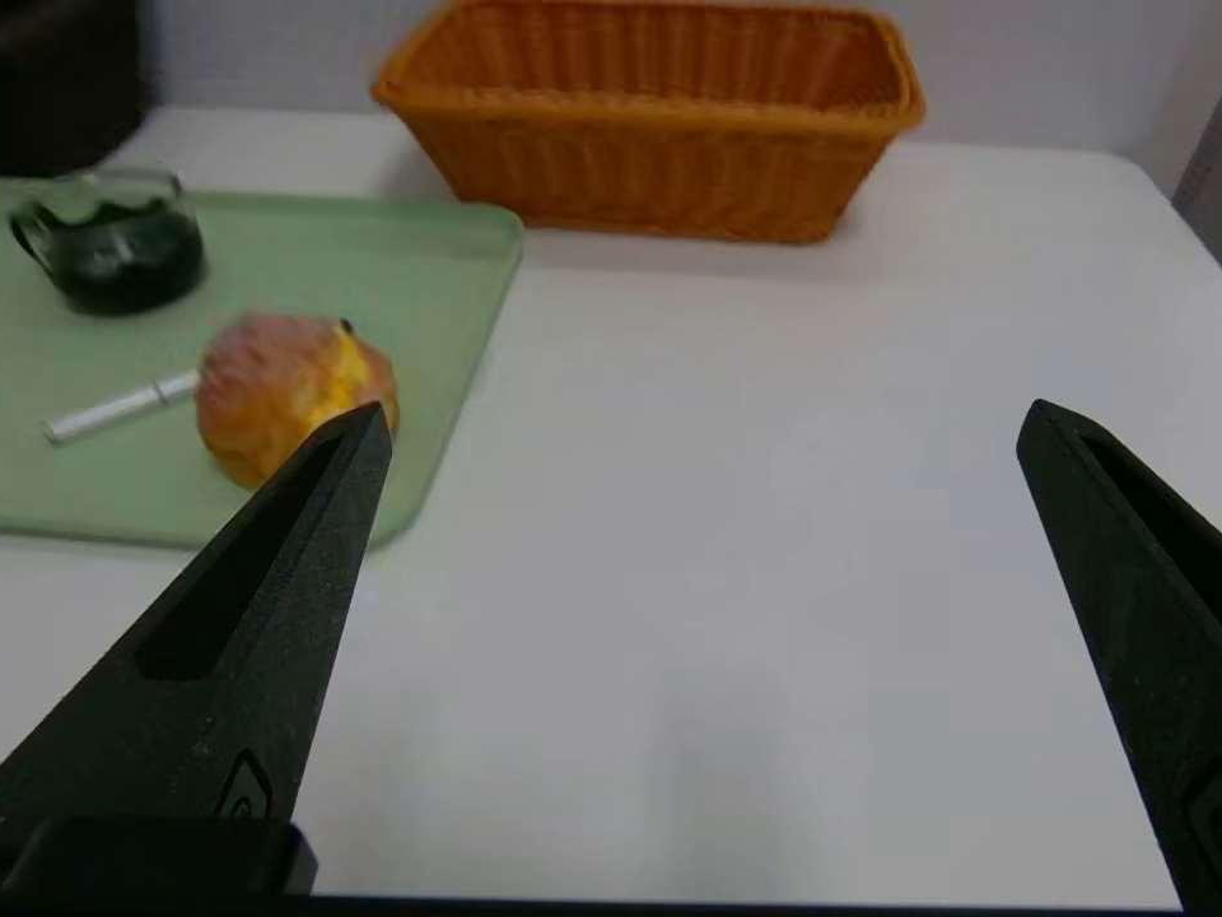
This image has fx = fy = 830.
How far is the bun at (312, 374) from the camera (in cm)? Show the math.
Real size ≈ 7.4 cm
Edge pixels: (198, 423), (378, 347)
Size in the image = √((378 - 198)² + (423 - 347)²) = 195 px
Distance = focal length × real size / size in the image = 830 × 7.4 / 195 = 31.5 cm
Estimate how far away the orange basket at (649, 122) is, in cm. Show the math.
Real size ≈ 26.7 cm
Edge pixels: (388, 108), (913, 128)
Size in the image = √((913 - 388)² + (128 - 108)²) = 525 px
Distance = focal length × real size / size in the image = 830 × 26.7 / 525 = 42.2 cm
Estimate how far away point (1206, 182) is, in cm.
61.0
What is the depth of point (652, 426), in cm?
36.8
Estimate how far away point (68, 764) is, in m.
0.063
